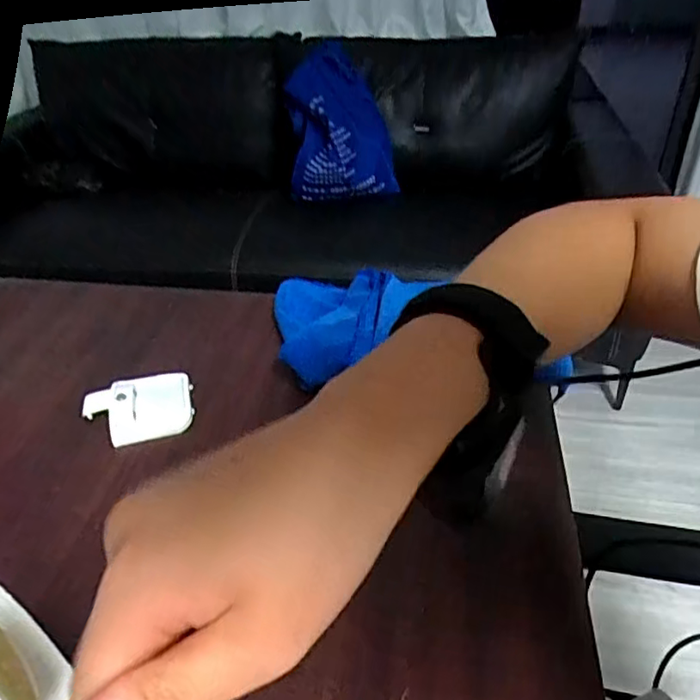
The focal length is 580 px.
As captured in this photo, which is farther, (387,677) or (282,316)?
(282,316)

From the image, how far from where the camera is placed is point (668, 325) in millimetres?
303

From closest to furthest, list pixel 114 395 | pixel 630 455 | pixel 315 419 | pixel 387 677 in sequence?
pixel 315 419 < pixel 387 677 < pixel 114 395 < pixel 630 455

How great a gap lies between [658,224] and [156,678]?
0.958 ft

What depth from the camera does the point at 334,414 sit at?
8.20 inches

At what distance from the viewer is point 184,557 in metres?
0.154

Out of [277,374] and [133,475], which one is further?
[277,374]

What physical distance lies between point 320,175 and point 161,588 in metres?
1.417

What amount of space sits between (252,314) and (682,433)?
113.8cm

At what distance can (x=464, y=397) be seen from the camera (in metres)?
0.211

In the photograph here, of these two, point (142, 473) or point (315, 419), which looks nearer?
point (315, 419)

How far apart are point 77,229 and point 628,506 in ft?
5.702

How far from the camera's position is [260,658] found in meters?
0.151

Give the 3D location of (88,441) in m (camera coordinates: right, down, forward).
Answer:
(-0.199, 0.070, 0.442)

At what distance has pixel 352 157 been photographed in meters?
1.417

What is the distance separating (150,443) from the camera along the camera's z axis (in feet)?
1.449

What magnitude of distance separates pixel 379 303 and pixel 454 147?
4.150ft

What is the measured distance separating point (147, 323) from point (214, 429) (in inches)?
6.70

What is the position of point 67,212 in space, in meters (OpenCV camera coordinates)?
(-0.867, -0.421, 1.785)

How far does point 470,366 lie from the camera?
0.216 meters

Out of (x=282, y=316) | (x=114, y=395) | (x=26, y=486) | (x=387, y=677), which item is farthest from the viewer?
(x=282, y=316)

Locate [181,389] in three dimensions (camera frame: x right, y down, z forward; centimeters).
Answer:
(-13.9, 3.3, 48.1)

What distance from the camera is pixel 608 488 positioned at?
4.423 feet
